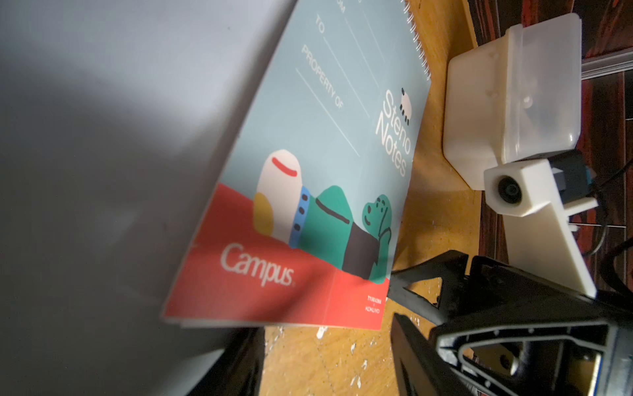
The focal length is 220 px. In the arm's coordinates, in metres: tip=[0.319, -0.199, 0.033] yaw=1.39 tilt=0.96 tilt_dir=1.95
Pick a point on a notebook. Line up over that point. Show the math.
Notebook: at (288, 257)
Where the gripper would land: (299, 313)
Gap right in the picture ≈ -0.007 m
Gap up in the picture ≈ 0.025 m
Picture right, in the arm's axes = (cos(yaw), sin(yaw)) = (cos(1.39), sin(1.39)) = (0.180, 0.984)
Picture up, in the arm's axes = (-sin(yaw), cos(yaw)) = (-0.984, 0.180)
Move = gap right * picture right + gap up * picture up = -0.007 * (0.180, 0.984) + 0.025 * (-0.984, 0.180) = (-0.026, -0.002) m
New position = tip + move = (0.319, -0.199) + (-0.026, -0.002) = (0.293, -0.201) m
Distance to move = sqrt((-0.026)^2 + (-0.002)^2) = 0.026 m
Lined up before the move (within 0.02 m)? 0.026 >= 0.02, so no
